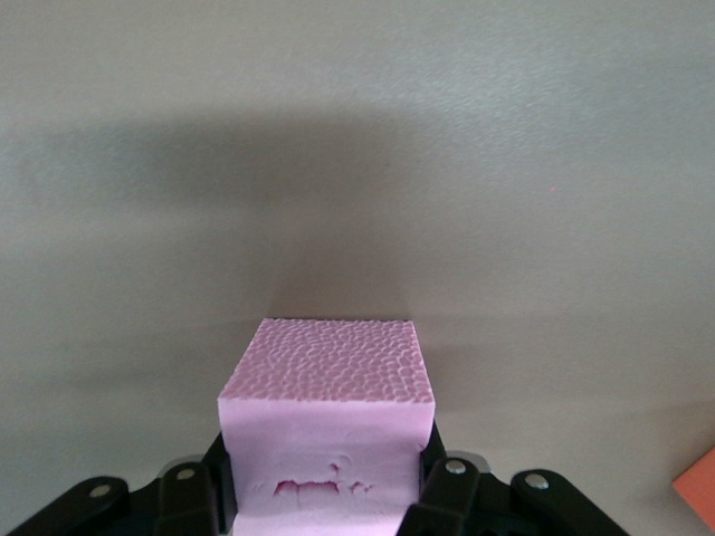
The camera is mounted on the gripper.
In this image, the depth of the pale pink foam cube at (326, 402) is roughly 5 inches.
